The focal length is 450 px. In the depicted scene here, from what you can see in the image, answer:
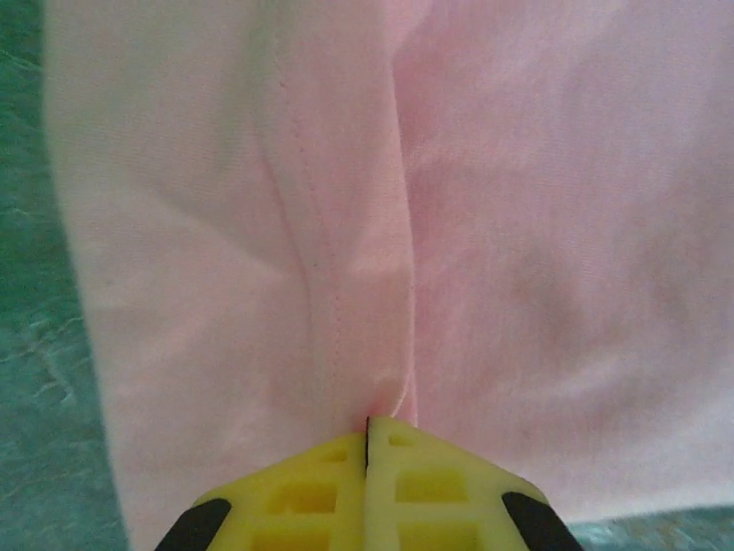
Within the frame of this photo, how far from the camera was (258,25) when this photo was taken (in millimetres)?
90

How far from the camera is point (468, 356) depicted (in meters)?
0.103

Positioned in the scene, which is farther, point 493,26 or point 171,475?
point 171,475

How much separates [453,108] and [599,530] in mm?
108

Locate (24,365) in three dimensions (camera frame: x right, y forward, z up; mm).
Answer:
(-83, 110, -22)

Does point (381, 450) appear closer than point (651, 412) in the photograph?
Yes

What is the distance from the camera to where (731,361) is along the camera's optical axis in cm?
10.0

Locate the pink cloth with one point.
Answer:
[379, 230]

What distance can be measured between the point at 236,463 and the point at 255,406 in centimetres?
1.6

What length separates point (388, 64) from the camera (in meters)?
0.091

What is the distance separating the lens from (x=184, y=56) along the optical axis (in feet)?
0.307

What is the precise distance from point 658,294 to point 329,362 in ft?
0.245

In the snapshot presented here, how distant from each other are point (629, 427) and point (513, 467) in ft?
0.093

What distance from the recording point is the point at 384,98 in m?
0.093

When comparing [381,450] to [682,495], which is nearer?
[381,450]

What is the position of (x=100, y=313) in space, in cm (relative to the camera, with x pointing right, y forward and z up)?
(-6.2, 10.6, -0.9)

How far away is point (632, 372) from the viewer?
0.335 ft

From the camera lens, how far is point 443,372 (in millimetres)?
104
